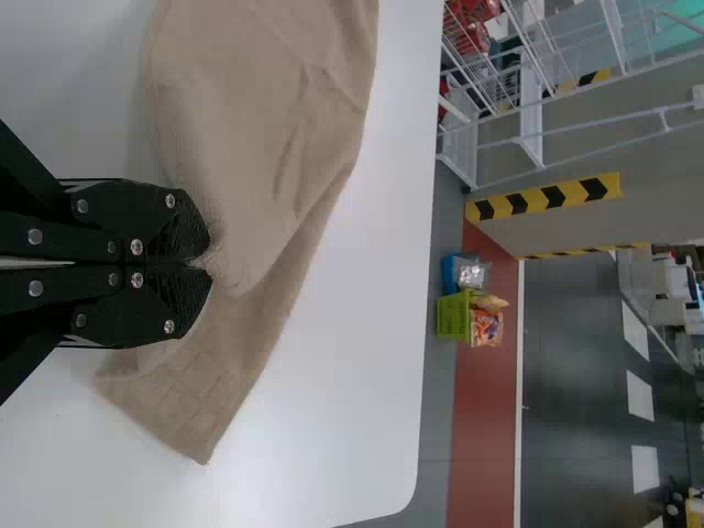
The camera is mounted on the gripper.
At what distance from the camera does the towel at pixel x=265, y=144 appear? 421 mm
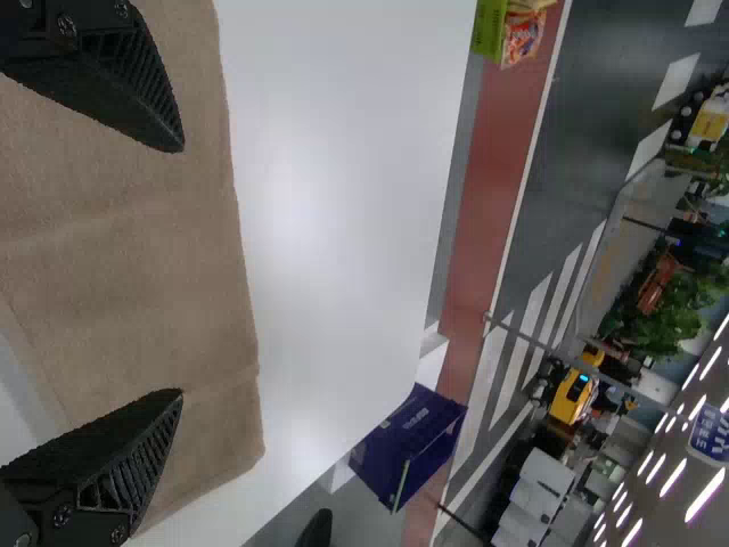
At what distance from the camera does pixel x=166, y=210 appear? 324 mm
